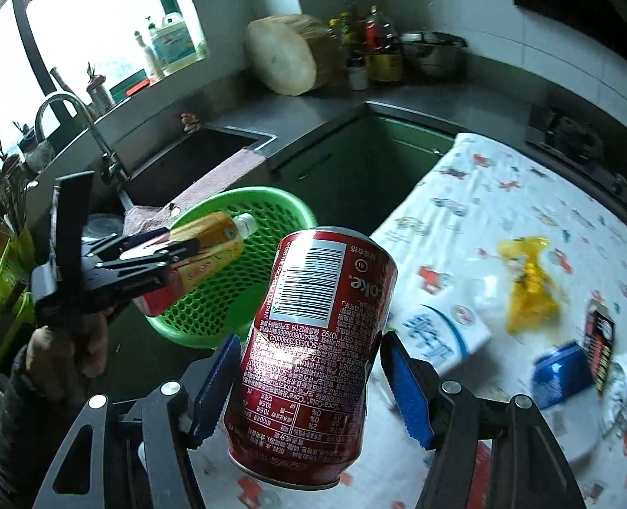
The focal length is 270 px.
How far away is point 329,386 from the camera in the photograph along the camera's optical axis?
84 mm

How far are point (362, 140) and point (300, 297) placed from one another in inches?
28.87

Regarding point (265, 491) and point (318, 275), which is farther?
point (265, 491)

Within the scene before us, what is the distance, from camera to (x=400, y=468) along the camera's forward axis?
0.17m

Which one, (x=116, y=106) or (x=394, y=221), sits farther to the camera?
(x=116, y=106)

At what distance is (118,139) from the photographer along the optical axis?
637 millimetres

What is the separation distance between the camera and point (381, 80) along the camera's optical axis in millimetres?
729

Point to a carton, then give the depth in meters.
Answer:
(444, 337), 0.194 meters

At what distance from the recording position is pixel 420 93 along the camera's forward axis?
0.66 m

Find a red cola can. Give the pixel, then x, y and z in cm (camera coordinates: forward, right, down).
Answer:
(310, 346), at (8.9, -0.1, 3.2)

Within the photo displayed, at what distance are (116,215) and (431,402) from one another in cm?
83.2

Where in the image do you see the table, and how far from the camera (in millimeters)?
[505, 181], 353 millimeters

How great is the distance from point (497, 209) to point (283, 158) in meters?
0.44

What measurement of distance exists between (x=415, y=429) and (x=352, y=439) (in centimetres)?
2.8

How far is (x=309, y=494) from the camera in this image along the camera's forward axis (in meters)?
0.16

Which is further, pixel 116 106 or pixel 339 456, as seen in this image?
pixel 116 106

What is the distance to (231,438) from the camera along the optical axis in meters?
0.08

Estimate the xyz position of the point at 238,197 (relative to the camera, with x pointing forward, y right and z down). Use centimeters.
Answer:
(43.2, -12.5, -9.7)

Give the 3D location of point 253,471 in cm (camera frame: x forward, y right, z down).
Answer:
(7.2, -2.2, 7.9)

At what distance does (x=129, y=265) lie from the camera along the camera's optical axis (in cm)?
18.2
